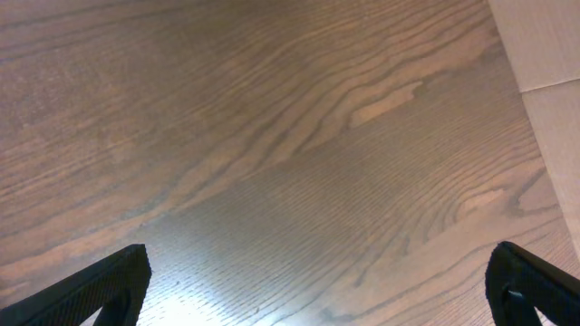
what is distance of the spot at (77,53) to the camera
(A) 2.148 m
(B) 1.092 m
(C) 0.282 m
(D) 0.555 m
(C) 0.282 m
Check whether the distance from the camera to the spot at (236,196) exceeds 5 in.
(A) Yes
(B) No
(A) Yes
